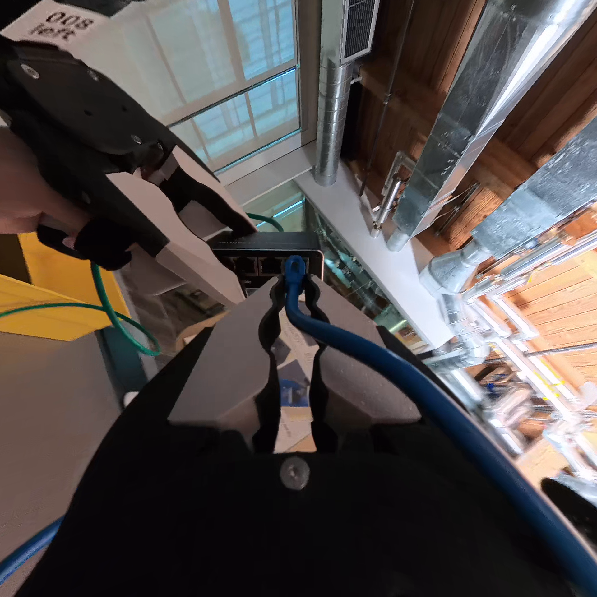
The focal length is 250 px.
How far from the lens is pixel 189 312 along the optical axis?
13.808 ft

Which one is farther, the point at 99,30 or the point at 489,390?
the point at 489,390

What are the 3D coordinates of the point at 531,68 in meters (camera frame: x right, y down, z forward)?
(1.160, -1.142, 1.245)

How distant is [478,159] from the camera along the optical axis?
2060 mm

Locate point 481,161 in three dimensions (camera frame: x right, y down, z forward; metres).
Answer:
(1.497, -1.120, 2.053)

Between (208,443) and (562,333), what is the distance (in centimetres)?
366.3

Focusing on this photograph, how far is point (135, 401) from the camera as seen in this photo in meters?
0.07

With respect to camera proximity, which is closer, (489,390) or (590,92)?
(590,92)

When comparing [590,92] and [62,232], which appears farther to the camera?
[590,92]

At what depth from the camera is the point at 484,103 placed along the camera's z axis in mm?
1452

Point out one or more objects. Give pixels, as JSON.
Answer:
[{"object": "yellow bin", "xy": [48, 290]}, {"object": "blue cord", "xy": [371, 349]}]

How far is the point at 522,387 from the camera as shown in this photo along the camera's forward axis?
2791mm

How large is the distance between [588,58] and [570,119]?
0.32 m

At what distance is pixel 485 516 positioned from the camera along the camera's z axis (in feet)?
0.15

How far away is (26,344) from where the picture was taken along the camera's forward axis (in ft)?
1.19

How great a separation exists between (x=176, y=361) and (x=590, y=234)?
244.7 centimetres

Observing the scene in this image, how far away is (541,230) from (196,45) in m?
3.13

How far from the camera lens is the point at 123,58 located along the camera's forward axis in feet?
6.69
